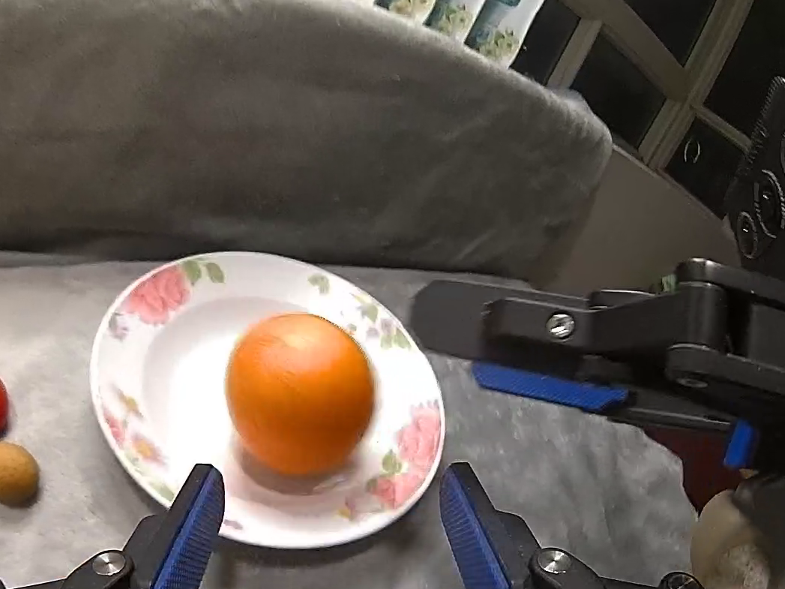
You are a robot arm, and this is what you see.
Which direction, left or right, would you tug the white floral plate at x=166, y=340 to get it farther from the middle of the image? left
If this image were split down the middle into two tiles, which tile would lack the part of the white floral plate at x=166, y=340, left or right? right
